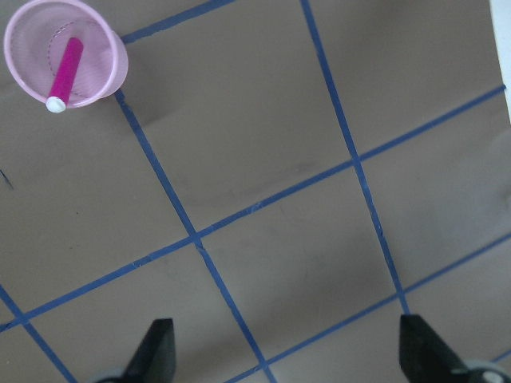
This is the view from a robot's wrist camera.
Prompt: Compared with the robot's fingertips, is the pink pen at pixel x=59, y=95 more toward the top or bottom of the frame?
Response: Top

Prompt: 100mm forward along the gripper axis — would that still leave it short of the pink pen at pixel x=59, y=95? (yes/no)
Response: Yes

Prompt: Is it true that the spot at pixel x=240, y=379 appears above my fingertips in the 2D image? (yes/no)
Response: No

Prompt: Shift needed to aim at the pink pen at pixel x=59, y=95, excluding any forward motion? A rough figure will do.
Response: 178mm left / 121mm up

